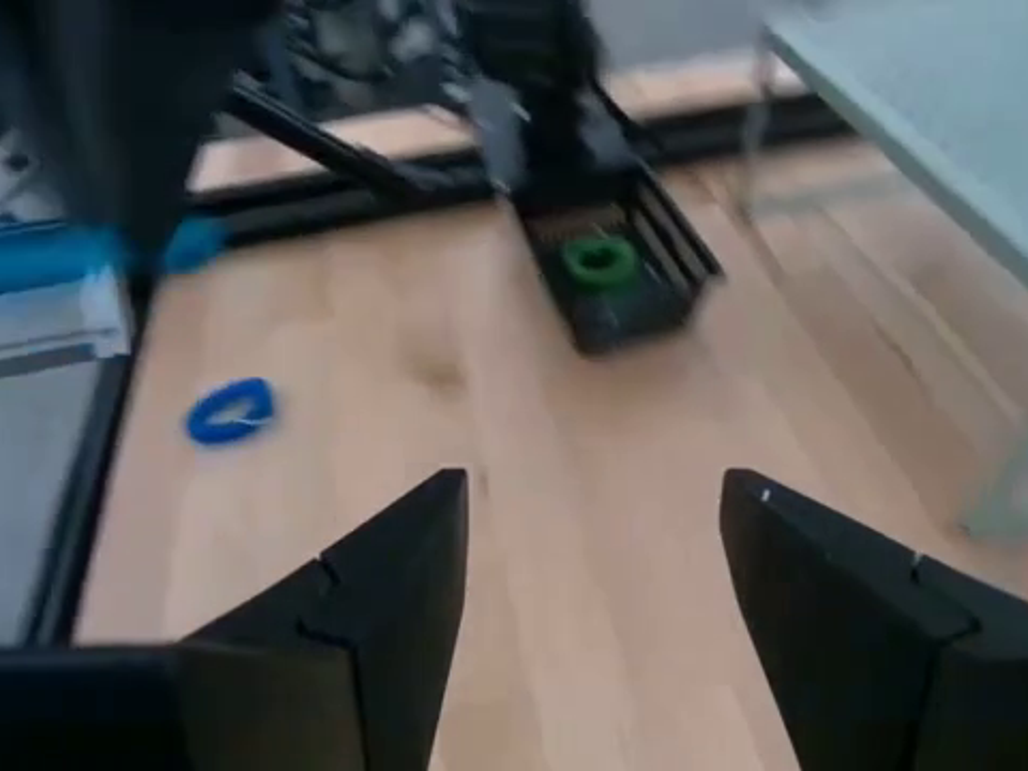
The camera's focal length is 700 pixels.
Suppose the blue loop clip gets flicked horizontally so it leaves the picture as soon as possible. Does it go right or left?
Left
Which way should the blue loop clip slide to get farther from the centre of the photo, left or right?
Left
